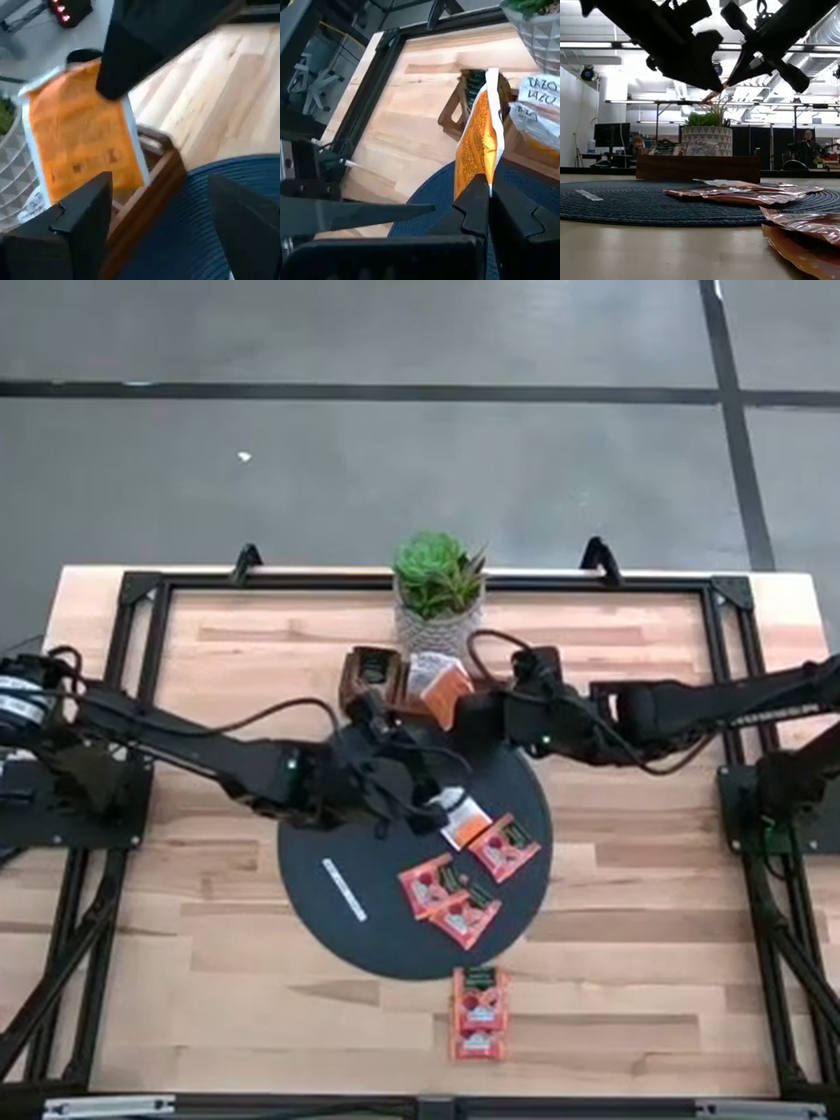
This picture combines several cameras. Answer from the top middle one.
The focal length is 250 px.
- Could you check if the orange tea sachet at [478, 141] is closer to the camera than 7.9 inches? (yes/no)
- yes
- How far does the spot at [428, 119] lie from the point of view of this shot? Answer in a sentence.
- The camera is separated from the spot at [428, 119] by 17.1 inches.
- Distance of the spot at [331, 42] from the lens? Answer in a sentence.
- The camera is separated from the spot at [331, 42] by 136.1 inches.
